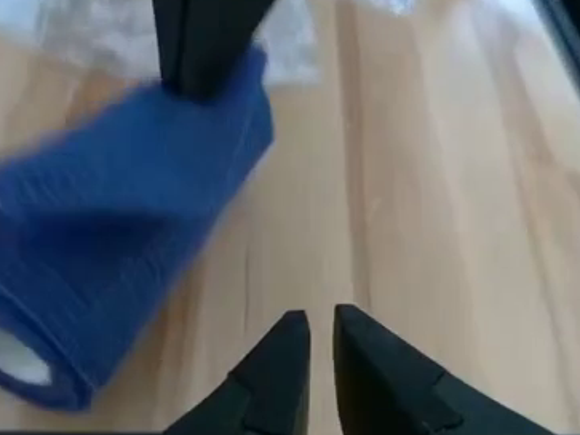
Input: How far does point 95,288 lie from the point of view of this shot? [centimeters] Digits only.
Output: 10.0
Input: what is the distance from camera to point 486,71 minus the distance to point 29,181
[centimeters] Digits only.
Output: 18.4
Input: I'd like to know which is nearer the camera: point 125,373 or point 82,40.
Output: point 125,373
